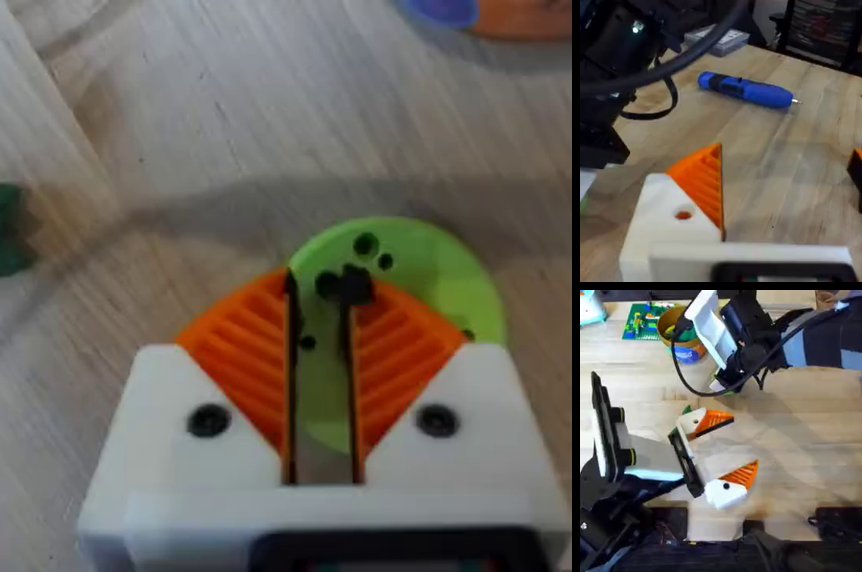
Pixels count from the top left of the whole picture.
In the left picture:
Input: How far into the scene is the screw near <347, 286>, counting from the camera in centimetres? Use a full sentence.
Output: From where the picture was taken, the screw near <347, 286> is about 18.1 cm away.
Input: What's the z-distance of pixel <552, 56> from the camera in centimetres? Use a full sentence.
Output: Along the camera's viewing axis, pixel <552, 56> is 22.3 cm out.
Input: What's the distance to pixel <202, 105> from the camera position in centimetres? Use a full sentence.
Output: In camera coordinates, pixel <202, 105> has a depth of 22.0 cm.
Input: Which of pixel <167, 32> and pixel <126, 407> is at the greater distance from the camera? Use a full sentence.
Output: As for pixel <167, 32> and pixel <126, 407>, the farther away is pixel <167, 32>.
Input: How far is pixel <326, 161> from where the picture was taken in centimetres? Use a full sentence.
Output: Along the camera's viewing axis, pixel <326, 161> is 22.3 cm out.
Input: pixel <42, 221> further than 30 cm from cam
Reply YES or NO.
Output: NO
